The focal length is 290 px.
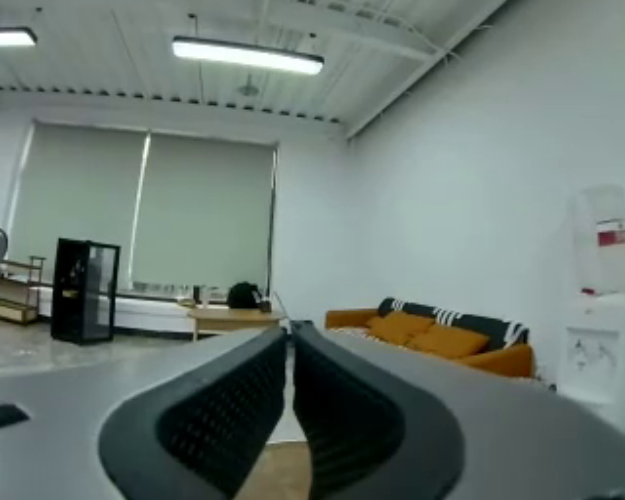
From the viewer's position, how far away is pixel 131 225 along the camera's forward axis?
3279 mm

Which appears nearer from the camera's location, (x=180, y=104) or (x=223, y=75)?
(x=223, y=75)

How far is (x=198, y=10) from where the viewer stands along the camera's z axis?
1522mm

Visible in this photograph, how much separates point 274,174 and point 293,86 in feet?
3.99

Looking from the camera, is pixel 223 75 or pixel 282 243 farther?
pixel 282 243

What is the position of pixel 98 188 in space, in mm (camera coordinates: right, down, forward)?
(-2688, -671, 3135)

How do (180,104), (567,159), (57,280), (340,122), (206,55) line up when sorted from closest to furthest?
1. (567,159)
2. (206,55)
3. (57,280)
4. (180,104)
5. (340,122)

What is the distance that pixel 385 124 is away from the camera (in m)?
3.08

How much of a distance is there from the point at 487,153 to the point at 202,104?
10.509 feet

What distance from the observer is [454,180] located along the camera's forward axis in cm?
215.4

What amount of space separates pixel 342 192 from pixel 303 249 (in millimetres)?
911

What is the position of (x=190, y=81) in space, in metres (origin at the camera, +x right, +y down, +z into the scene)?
(-1.346, -1.808, 2.711)

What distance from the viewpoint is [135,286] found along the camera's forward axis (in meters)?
3.33

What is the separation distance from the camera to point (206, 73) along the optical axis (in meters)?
2.56

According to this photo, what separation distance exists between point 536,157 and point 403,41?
1314 millimetres

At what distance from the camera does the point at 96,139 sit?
3087 mm

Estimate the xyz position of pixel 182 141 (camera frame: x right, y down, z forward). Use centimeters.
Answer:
(-168.7, -135.5, 341.3)

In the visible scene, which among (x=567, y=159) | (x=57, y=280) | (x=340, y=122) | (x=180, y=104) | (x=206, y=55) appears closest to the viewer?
(x=567, y=159)

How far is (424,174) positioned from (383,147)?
2.726ft

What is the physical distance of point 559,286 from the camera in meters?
1.40

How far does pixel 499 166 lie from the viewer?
174.3 cm

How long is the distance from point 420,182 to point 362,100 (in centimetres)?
133.6

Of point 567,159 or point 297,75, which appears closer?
point 567,159
